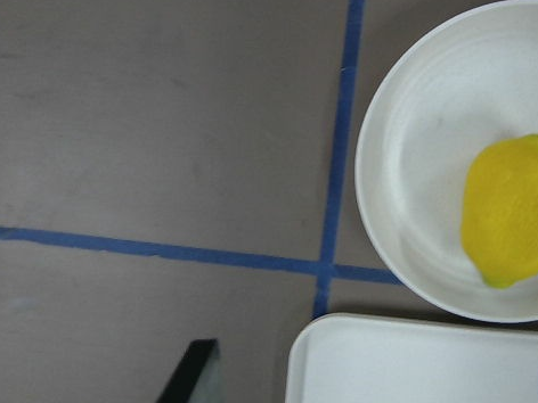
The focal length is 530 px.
The way the bowl near 512,68 must go, vertically in the frame, to land at the lemon is down.
Looking at the gripper, you'd find the bowl near 512,68 off to the right in this shot.
In image terms, to be aligned with the gripper, the lemon must travel to the left.
